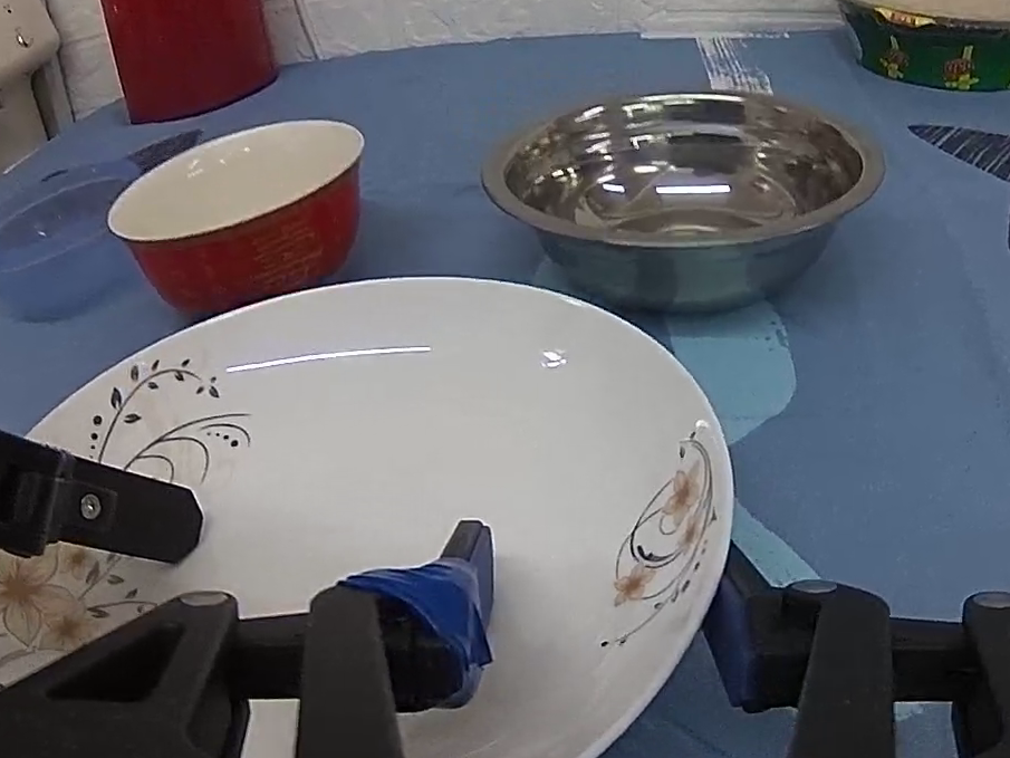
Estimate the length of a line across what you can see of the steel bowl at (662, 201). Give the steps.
Physical size ~ 12.1 cm
Opposite edges: (494, 202), (863, 202)
Apparent size = 863 - 494 = 369 px
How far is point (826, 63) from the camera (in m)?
0.545
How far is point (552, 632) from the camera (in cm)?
14.1
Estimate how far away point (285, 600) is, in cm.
15.9
